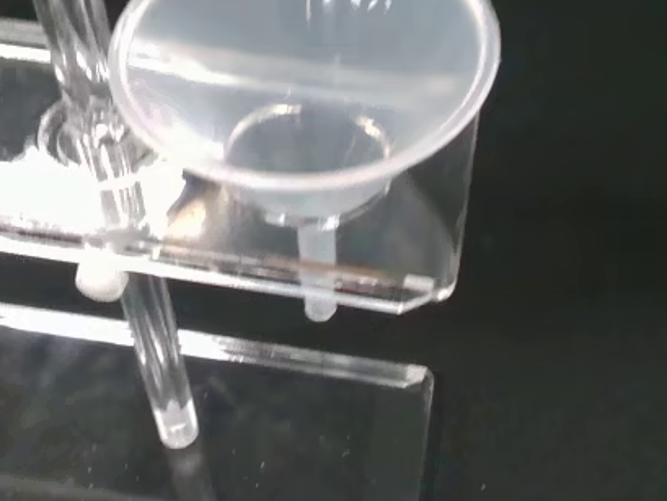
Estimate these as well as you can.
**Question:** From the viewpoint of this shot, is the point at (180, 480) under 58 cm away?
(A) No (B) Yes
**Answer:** B

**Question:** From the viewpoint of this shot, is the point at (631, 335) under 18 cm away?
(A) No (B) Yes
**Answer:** A

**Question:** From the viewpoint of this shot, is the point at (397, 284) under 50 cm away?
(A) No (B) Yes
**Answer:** B

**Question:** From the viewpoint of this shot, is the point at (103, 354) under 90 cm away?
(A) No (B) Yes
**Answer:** B

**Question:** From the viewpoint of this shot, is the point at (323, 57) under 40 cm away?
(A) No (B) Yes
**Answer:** B

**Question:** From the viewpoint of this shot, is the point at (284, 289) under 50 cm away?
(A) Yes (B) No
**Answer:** A

